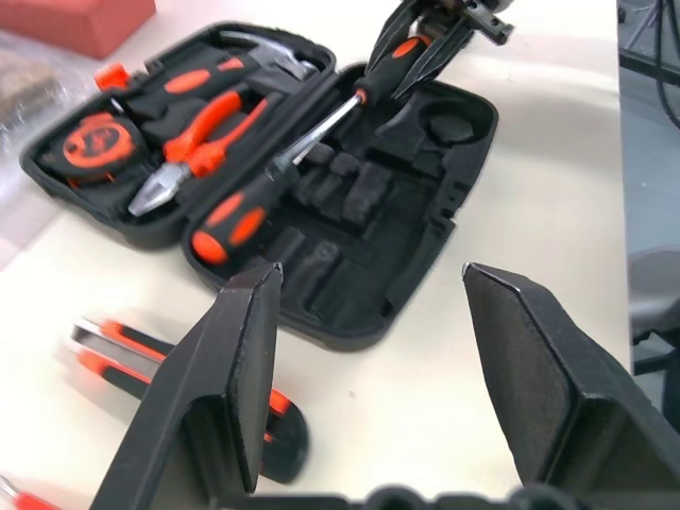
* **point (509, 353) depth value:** 79mm
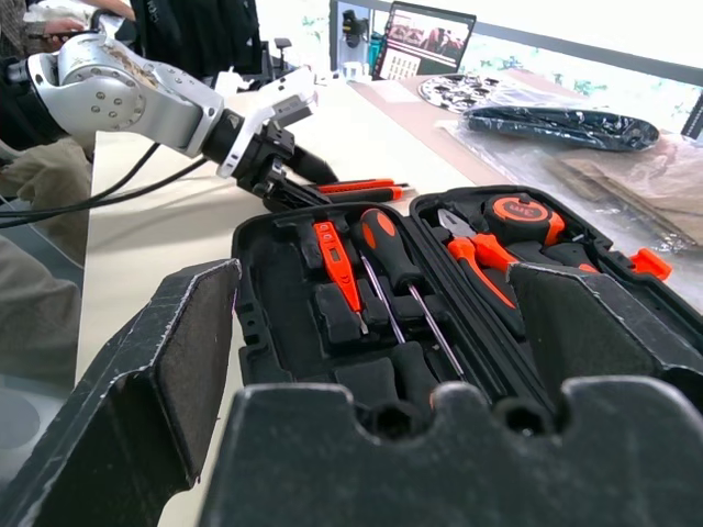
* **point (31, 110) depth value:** 293mm
